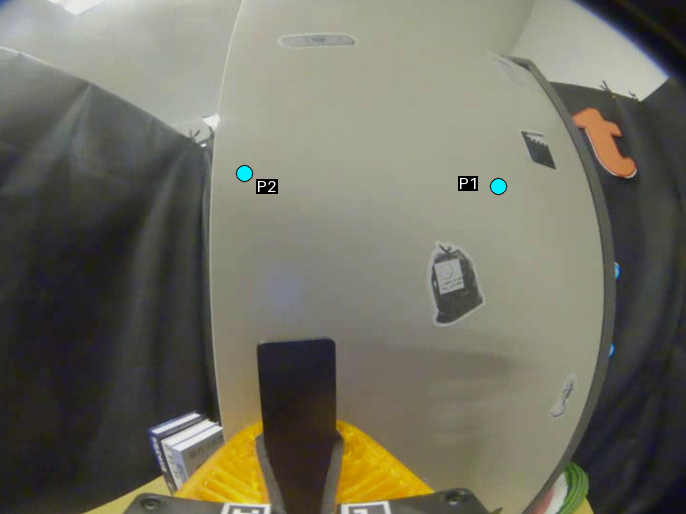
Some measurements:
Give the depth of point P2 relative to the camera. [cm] 16.0
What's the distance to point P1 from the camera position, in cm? 17.9
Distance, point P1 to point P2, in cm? 15.4
